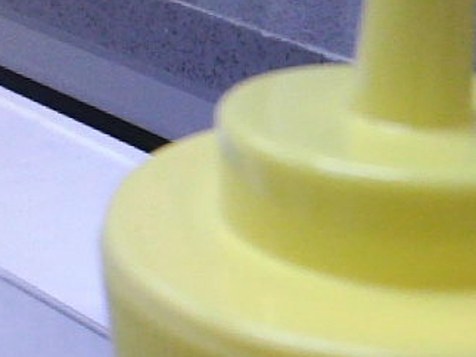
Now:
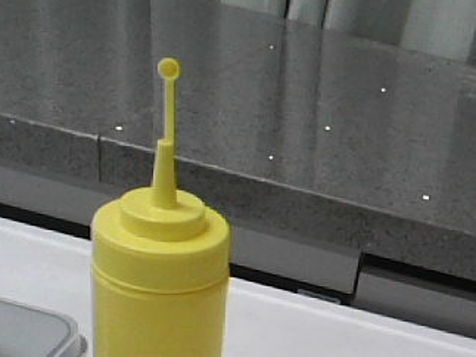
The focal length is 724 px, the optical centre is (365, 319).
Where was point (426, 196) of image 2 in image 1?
out of view
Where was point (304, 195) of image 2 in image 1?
out of view
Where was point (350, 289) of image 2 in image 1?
out of view
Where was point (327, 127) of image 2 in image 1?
out of view
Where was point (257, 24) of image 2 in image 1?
out of view
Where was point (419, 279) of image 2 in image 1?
out of view
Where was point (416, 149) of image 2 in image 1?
out of view
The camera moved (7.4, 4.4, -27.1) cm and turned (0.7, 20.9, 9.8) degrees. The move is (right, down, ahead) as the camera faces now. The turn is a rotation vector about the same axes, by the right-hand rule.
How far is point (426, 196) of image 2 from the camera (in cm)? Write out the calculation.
Same point in image 1: out of view, so can't triangulate
Depth ~ 60.5 cm
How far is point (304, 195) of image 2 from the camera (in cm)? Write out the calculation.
Same point in image 1: out of view, so can't triangulate
Depth ~ 56.9 cm
